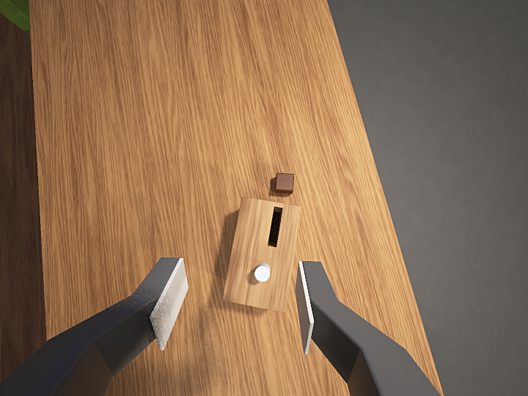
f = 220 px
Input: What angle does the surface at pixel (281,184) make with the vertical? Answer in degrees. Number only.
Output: 90
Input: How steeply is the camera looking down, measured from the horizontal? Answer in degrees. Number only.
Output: 81
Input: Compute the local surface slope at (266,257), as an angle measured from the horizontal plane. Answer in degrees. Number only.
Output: 0
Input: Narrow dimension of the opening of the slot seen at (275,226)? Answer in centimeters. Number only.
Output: 1
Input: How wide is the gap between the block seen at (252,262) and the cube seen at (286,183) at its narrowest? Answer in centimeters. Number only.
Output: 2
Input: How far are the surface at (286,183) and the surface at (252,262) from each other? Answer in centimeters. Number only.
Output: 12
